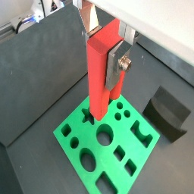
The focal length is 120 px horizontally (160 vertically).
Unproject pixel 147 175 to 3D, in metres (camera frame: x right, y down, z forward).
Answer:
(0.160, 0.177, 0.358)

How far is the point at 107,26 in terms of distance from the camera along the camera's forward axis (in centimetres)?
13.6

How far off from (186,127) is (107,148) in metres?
0.307

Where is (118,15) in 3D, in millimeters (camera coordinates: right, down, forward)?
(16, -42, 80)

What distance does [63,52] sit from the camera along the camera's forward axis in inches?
17.95

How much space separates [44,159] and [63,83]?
214 mm

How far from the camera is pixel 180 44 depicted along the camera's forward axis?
0.205 feet

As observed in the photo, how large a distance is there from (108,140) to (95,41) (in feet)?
1.040

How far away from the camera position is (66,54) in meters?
0.463

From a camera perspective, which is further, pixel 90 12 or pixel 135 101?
pixel 135 101

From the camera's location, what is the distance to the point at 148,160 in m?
0.375

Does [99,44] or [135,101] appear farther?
[135,101]

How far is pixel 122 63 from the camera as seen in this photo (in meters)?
0.114

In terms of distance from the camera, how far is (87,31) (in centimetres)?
13.0

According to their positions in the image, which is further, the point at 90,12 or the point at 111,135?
the point at 111,135

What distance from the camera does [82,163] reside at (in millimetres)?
369

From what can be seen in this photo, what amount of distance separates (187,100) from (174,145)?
0.551ft
